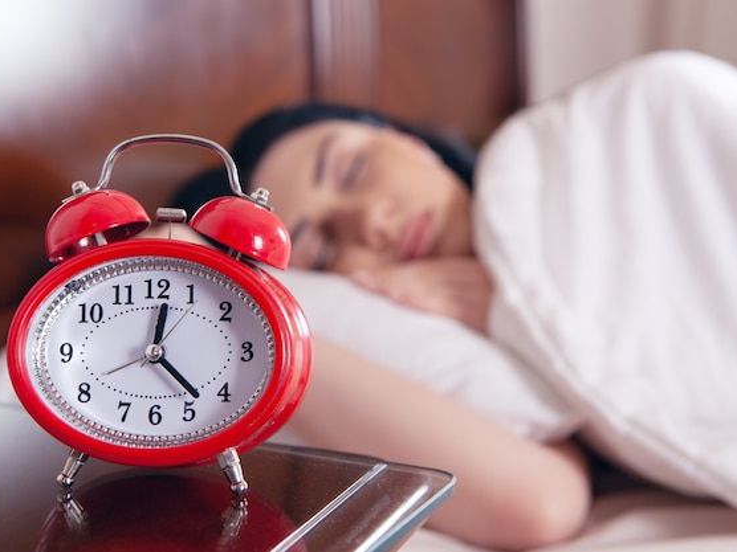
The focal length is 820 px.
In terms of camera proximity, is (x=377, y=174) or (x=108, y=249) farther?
(x=377, y=174)

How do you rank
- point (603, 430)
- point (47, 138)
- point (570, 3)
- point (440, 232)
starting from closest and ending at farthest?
point (603, 430) < point (47, 138) < point (440, 232) < point (570, 3)

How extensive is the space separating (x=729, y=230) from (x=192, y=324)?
0.74m

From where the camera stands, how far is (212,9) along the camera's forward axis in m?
1.33

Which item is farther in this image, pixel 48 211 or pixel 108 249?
pixel 48 211

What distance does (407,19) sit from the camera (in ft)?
6.44

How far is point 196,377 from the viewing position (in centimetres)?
47

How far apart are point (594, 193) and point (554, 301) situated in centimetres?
19

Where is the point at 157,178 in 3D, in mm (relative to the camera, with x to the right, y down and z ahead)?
(-314, -146, 1209)

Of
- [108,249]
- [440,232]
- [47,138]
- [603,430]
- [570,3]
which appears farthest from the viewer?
[570,3]

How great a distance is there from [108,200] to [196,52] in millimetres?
894

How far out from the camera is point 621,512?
2.76 ft

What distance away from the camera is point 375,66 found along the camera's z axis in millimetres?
1847

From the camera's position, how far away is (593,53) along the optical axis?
110 inches

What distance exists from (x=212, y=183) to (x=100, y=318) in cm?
78

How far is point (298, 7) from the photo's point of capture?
1.56m

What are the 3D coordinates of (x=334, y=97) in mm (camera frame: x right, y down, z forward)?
(-70, -371, 1695)

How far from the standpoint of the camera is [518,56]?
2.49 m

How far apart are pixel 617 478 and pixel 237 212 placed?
680 millimetres

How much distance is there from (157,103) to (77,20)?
7.2 inches

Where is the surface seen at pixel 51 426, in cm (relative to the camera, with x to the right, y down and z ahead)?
(-18, 9, 46)

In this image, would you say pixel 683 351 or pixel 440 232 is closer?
pixel 683 351

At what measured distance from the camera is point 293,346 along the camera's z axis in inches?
18.1
